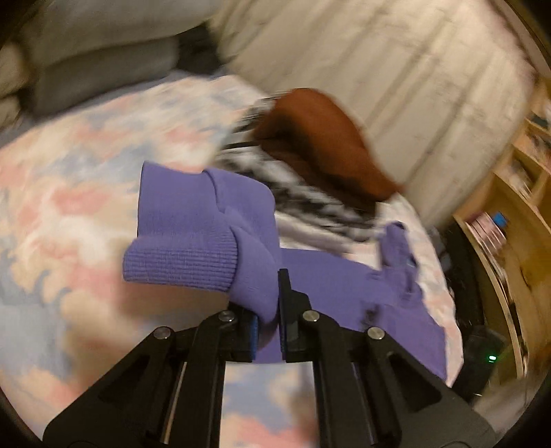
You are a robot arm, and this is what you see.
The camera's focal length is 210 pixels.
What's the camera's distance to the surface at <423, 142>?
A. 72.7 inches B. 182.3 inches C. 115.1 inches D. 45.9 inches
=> D.
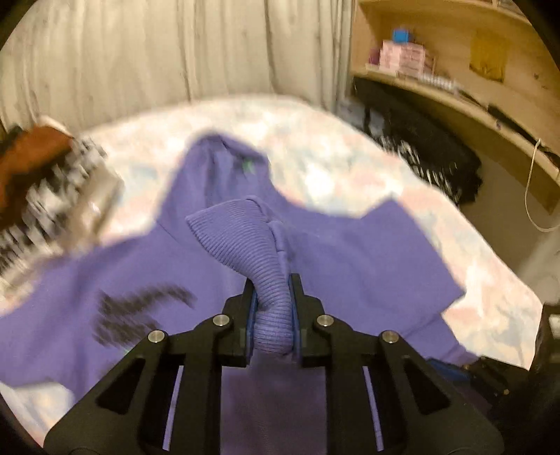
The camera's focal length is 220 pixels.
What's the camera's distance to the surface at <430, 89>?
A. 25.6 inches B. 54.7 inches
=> A.
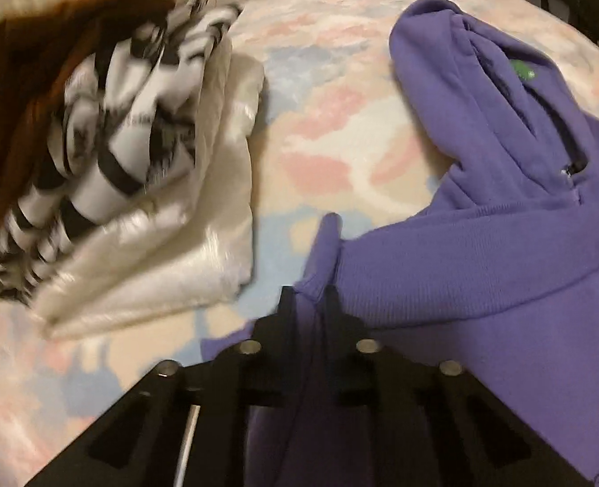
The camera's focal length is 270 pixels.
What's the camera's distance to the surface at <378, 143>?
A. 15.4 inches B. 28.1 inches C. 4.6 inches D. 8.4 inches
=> D.
